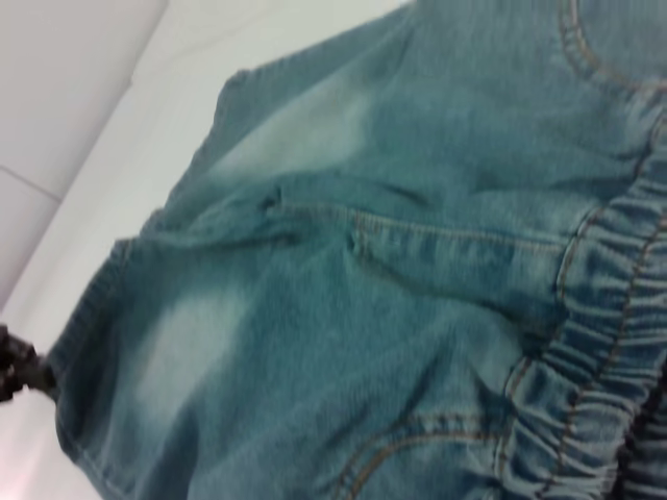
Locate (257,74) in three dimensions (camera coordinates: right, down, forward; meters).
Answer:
(-0.074, -0.159, 0.569)

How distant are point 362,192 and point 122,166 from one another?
1.675 ft

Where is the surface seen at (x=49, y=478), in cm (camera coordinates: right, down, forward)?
(-23.1, 18.1, 50.7)

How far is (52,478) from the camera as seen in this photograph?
502mm

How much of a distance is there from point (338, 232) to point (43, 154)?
701 mm

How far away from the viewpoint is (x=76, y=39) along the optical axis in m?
0.916

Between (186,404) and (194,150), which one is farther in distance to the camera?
(194,150)

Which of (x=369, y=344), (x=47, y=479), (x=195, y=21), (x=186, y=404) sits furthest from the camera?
(x=195, y=21)

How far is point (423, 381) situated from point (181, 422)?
192mm

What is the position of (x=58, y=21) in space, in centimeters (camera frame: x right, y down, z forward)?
(-39.6, -32.5, 89.8)

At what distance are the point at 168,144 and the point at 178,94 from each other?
3.68 inches

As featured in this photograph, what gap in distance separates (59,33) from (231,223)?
24.95 inches

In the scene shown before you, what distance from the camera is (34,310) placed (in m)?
0.743

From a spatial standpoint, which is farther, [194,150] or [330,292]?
[194,150]

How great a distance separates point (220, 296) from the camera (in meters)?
0.425

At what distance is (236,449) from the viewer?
334 mm

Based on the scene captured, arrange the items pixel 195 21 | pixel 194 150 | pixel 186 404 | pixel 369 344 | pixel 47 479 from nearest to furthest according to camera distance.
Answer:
1. pixel 369 344
2. pixel 186 404
3. pixel 47 479
4. pixel 194 150
5. pixel 195 21

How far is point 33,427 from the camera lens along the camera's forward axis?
57.7 cm

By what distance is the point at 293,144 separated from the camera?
43.6 cm

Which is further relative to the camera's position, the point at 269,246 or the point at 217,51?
the point at 217,51

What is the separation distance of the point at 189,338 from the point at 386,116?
0.200 m

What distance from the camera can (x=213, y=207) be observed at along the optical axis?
0.483 metres

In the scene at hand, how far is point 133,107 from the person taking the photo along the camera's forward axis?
2.820ft
